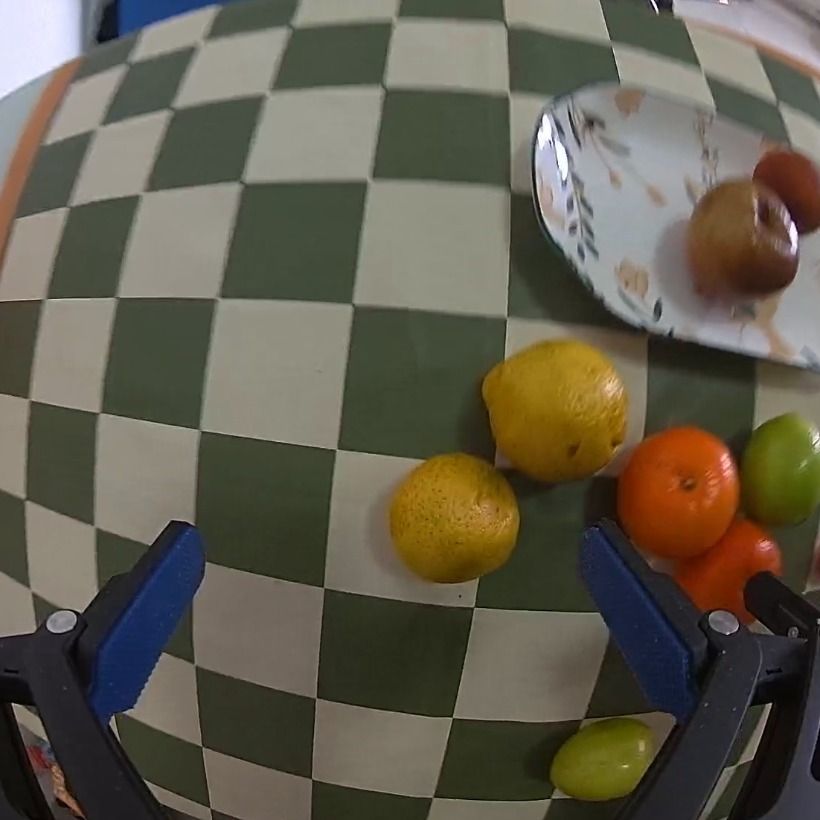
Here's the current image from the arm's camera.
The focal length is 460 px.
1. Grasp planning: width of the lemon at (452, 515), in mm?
52 millimetres or so.
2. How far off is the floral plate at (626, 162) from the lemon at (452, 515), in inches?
Straight line: 8.4 inches.
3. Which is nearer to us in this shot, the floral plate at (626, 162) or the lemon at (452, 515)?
The lemon, I think.
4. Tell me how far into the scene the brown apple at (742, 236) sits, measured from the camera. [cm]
Roughly 15.1 centimetres.
